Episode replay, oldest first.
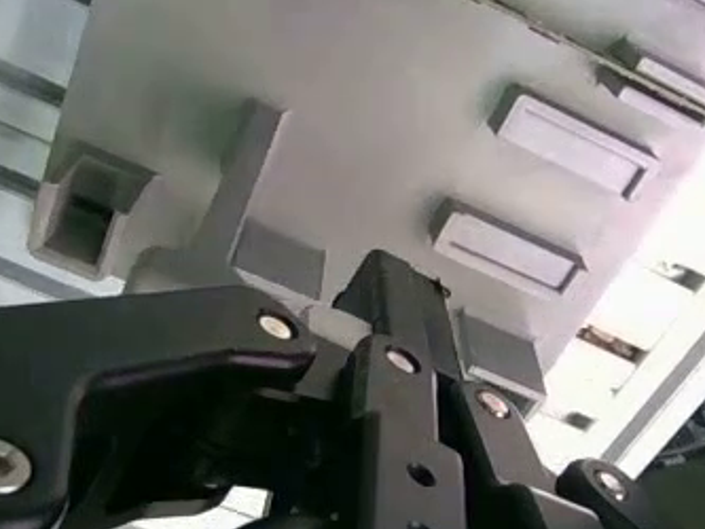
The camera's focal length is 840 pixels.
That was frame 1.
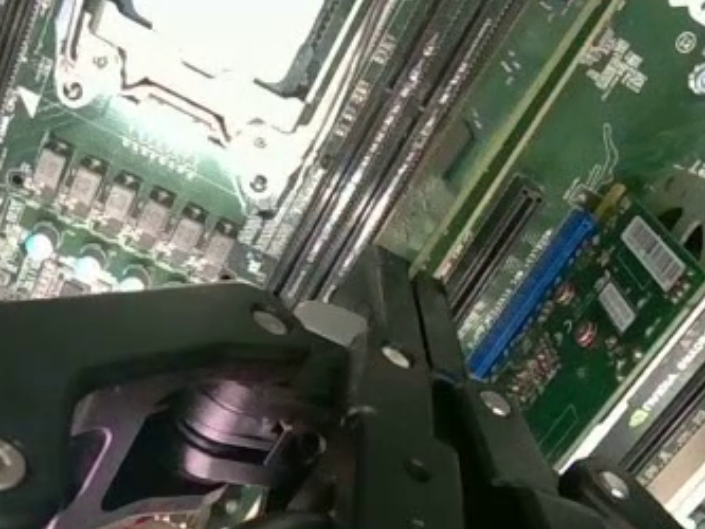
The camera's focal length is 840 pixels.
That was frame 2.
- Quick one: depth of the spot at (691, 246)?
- The distance from the camera to the spot at (691, 246) comes out to 7.8 in.
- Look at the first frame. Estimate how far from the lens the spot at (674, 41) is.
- The spot at (674, 41) appears at a camera distance of 11.5 in.
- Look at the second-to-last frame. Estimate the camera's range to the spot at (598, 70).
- The image puts the spot at (598, 70) at a depth of 11.7 in.
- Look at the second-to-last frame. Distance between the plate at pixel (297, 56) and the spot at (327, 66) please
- The distance of the plate at pixel (297, 56) from the spot at (327, 66) is about 0.4 in.
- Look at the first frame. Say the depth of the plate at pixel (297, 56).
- The camera is separated from the plate at pixel (297, 56) by 11.7 in.
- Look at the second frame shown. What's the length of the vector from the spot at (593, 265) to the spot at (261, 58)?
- The distance separating the spot at (593, 265) and the spot at (261, 58) is roughly 4.0 in.
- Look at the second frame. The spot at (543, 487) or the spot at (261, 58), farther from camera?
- Between the spot at (543, 487) and the spot at (261, 58), the more distant from the lens is the spot at (261, 58).
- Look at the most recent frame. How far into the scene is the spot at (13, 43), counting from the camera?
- The spot at (13, 43) lies at roughly 8.8 in from the camera.
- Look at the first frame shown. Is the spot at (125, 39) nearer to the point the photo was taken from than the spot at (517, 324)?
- yep
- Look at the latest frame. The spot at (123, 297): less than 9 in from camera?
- yep
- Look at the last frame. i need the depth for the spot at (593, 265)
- The camera sees the spot at (593, 265) at a depth of 8.8 in.
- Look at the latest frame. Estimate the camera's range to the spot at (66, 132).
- The z-distance from the camera to the spot at (66, 132) is 9.3 in.
